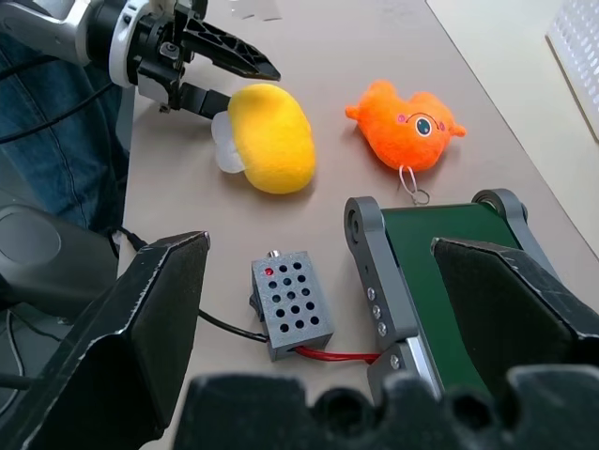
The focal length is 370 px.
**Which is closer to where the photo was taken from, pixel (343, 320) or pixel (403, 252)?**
pixel (403, 252)

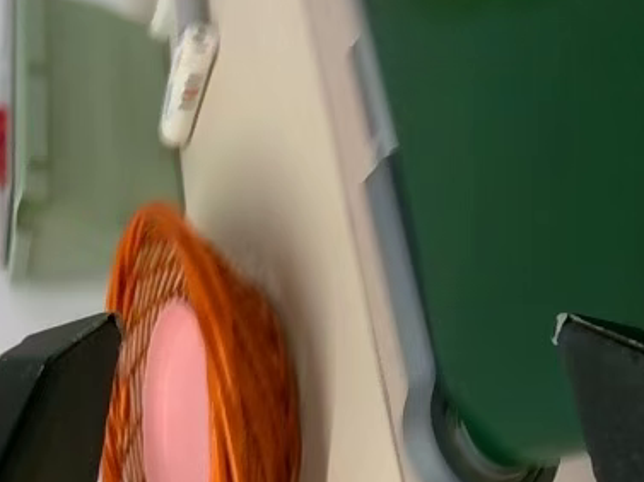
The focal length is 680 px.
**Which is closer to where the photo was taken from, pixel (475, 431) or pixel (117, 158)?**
pixel (475, 431)

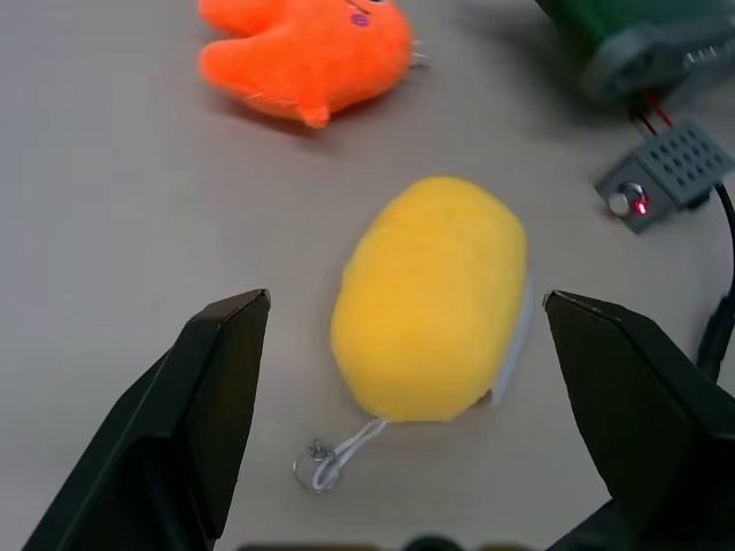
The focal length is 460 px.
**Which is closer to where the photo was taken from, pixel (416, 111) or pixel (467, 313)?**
pixel (467, 313)

